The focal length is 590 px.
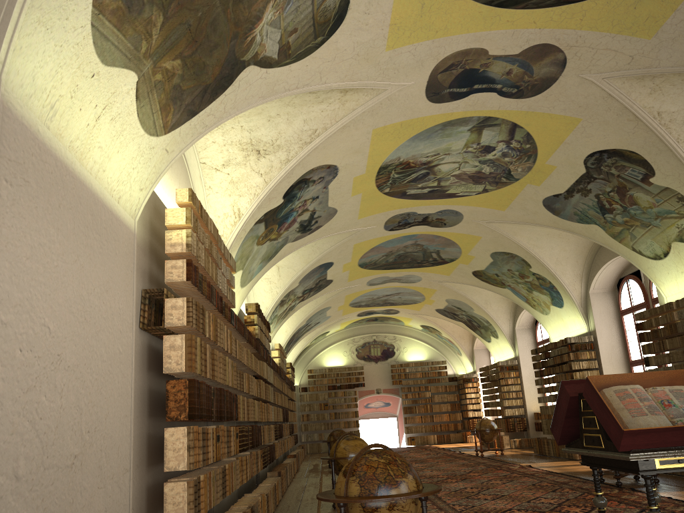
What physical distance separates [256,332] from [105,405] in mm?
9402

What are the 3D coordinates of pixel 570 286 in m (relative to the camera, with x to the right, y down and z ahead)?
(7.61, 0.62, 19.71)

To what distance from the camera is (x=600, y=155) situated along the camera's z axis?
12900mm

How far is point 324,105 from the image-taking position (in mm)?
10330

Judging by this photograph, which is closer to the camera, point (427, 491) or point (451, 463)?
point (427, 491)

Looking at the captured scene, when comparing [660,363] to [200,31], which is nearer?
[200,31]

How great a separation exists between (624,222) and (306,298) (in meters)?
12.0

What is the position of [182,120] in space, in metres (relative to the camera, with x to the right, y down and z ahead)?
(-1.95, -1.80, 7.23)

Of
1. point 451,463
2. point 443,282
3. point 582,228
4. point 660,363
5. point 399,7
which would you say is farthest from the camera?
point 443,282

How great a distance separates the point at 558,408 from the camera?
705cm

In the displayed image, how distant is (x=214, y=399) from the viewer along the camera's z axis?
852 centimetres

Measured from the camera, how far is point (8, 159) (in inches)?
165

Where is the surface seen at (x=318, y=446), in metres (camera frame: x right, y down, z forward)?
(-1.36, 10.24, 34.03)

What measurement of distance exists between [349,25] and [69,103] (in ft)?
14.4

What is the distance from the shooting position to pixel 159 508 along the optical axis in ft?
25.3

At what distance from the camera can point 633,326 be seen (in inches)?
737

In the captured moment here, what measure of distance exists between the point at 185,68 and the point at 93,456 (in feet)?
13.7

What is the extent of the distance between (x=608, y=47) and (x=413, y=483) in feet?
25.8

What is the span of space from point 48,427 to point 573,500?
930cm

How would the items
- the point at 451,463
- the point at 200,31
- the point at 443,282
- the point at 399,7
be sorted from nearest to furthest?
the point at 200,31 < the point at 399,7 < the point at 451,463 < the point at 443,282

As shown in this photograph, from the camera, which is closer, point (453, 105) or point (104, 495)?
point (104, 495)

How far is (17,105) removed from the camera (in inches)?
172

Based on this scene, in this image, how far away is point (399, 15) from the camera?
8.44m
